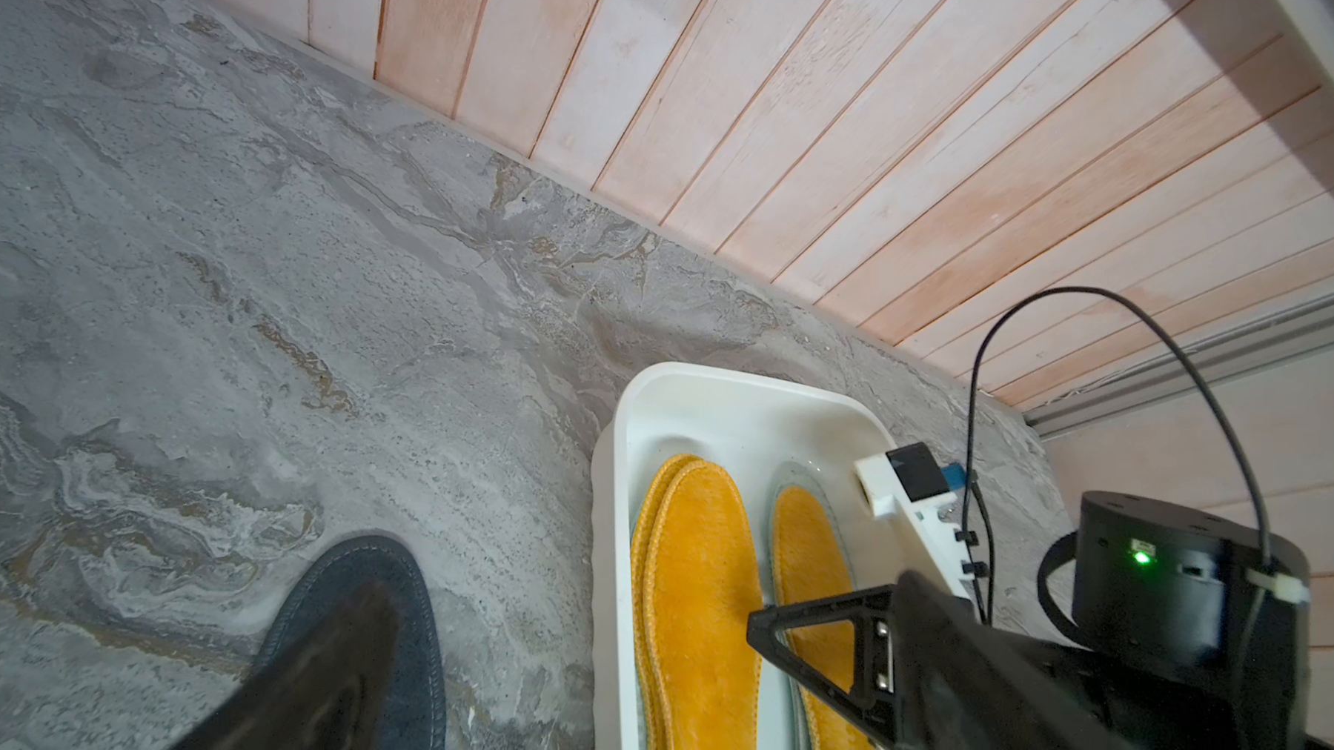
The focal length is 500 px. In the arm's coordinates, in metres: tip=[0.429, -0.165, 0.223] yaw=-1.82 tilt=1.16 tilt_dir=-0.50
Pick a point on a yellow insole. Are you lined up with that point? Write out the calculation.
Yellow insole: at (807, 559)
Going straight down, the gripper lands at: (437, 657)
Gap right in the picture: about 0.229 m
Gap up in the picture: about 0.057 m
Picture right, in the arm's axes = (cos(yaw), sin(yaw)) = (cos(-1.82), sin(-1.82)) = (-0.247, -0.969)
Picture up, in the arm's axes = (-sin(yaw), cos(yaw)) = (0.969, -0.247)
Move = gap right * picture right + gap up * picture up = 0.229 * (-0.247, -0.969) + 0.057 * (0.969, -0.247) = (-0.001, -0.236) m
Goal = tip + move = (0.429, -0.165) + (-0.001, -0.236) = (0.428, -0.401) m
Length of the move = sqrt((-0.001)^2 + (-0.236)^2) = 0.236 m
Lined up (within 0.02 m)? 0.236 >= 0.02, so no
